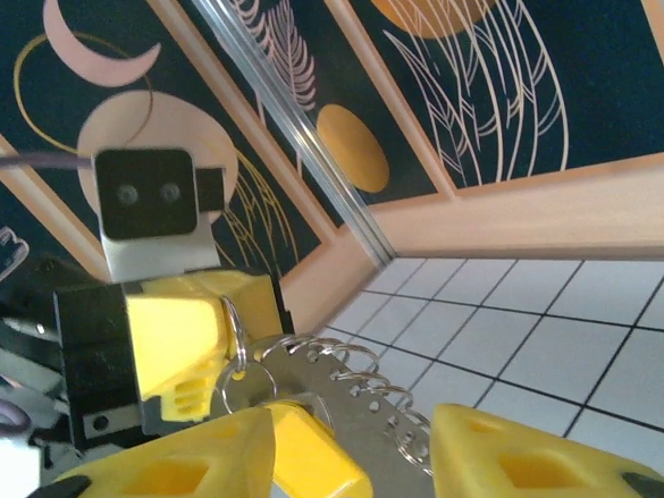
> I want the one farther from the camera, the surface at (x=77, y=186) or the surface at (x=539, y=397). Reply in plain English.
The surface at (x=77, y=186) sits farther back.
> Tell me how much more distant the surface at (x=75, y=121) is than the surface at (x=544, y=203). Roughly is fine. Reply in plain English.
The surface at (x=75, y=121) is farther by 135 mm.
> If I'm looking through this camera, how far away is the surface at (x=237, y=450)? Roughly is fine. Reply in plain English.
Close to 70 mm.
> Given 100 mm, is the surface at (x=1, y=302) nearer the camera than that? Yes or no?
No
